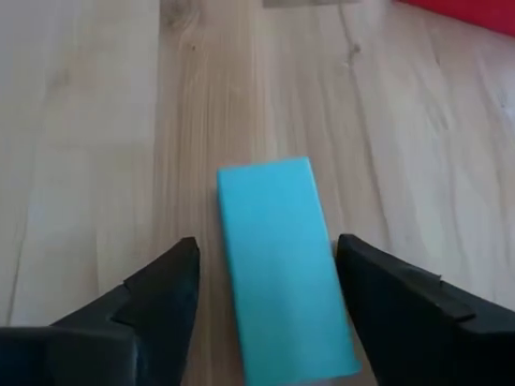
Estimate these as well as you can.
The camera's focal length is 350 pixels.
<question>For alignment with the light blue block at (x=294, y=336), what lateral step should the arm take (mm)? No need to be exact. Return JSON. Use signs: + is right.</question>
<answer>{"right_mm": 3}</answer>
